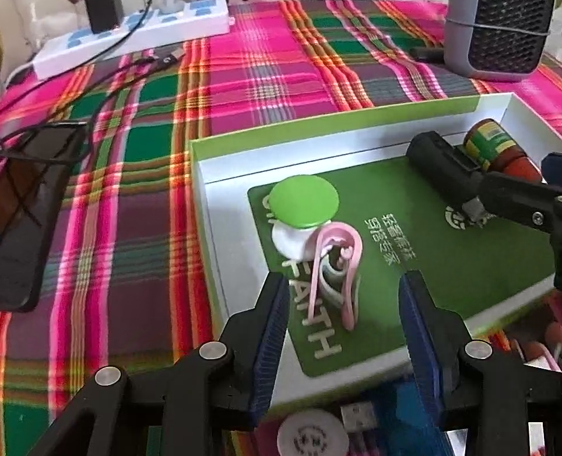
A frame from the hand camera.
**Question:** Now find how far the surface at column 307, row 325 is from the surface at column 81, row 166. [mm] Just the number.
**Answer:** 198

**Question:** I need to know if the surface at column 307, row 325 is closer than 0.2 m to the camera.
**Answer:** yes

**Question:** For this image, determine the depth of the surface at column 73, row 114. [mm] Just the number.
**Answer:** 282

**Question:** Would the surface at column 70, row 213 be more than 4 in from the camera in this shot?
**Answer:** yes

